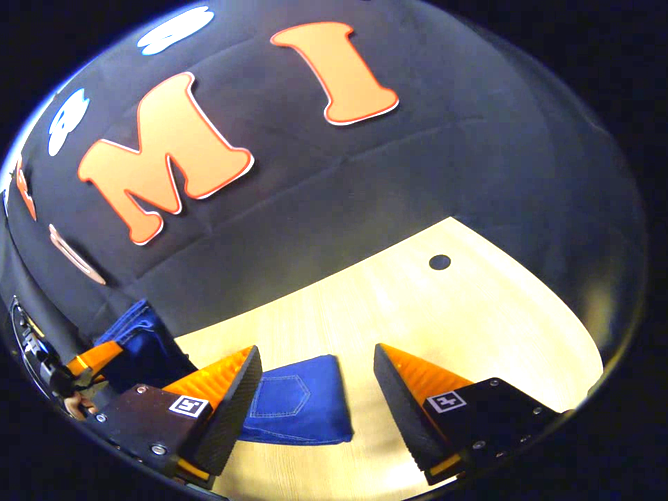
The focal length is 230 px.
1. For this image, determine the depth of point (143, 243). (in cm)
approx. 39.0 cm
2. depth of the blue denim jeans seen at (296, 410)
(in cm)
approx. 27.2 cm
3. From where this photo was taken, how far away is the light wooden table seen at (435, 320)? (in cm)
approx. 36.8 cm
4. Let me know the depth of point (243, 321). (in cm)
approx. 61.1 cm
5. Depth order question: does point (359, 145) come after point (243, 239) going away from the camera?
no
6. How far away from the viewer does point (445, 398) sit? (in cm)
approx. 6.6 cm
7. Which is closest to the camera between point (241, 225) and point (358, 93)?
point (358, 93)
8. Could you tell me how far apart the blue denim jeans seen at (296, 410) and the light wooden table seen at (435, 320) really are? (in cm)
approx. 30.4 cm
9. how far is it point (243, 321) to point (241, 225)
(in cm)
approx. 35.9 cm
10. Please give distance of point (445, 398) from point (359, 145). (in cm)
approx. 45.0 cm
